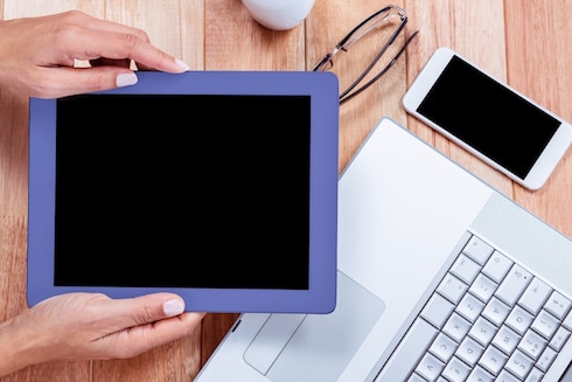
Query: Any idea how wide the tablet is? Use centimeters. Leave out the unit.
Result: 18.2
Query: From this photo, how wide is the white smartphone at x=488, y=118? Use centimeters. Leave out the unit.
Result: 6.5
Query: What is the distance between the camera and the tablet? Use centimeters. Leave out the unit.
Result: 81.3
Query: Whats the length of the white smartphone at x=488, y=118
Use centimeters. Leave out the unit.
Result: 14.3
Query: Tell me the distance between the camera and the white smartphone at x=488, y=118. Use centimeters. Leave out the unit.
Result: 90.5
